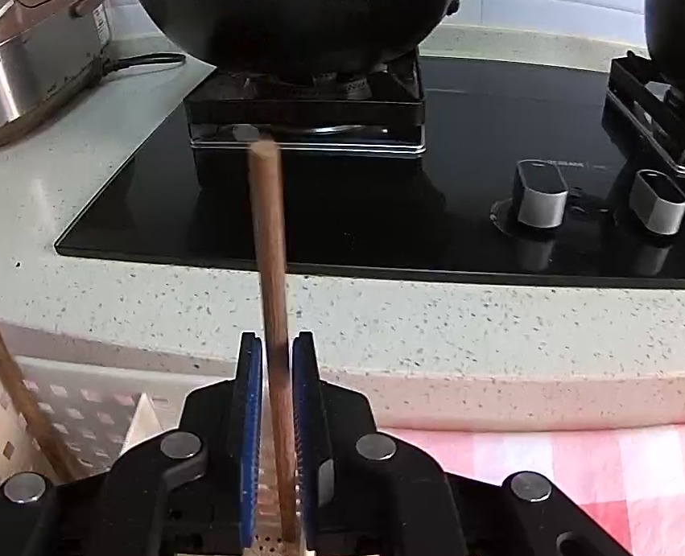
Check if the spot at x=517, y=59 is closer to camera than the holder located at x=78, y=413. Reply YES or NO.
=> NO
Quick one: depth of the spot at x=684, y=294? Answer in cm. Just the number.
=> 28.4
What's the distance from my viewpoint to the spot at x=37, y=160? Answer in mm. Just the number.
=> 451
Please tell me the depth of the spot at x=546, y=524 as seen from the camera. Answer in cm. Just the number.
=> 6.7
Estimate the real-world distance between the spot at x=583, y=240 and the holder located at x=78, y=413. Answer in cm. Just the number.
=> 32.9
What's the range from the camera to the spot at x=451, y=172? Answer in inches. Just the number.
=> 15.5
